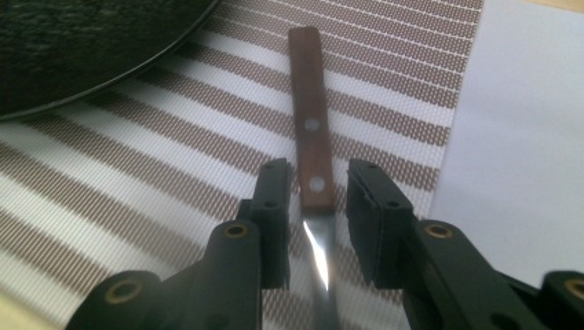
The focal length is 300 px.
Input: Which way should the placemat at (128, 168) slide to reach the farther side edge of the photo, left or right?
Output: Right
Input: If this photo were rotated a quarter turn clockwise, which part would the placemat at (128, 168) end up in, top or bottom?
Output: Top
